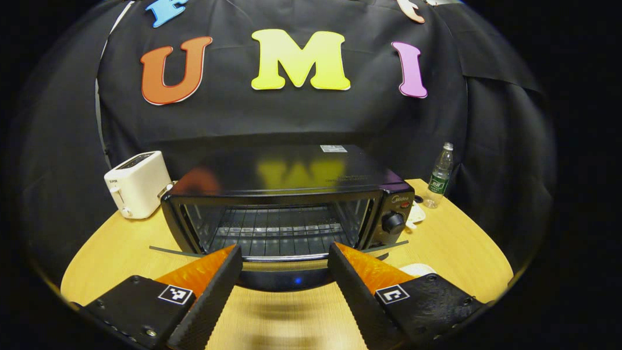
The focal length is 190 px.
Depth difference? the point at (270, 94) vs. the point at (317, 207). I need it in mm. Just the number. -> 108
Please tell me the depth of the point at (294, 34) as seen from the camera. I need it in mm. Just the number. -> 454
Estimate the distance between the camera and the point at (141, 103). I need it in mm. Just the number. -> 403
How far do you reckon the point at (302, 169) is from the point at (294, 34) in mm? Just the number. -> 571
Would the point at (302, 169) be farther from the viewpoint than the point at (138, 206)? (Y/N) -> N
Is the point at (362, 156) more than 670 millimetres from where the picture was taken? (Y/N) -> N
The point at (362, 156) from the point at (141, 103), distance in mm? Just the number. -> 734
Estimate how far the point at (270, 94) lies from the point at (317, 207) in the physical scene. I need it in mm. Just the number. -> 400
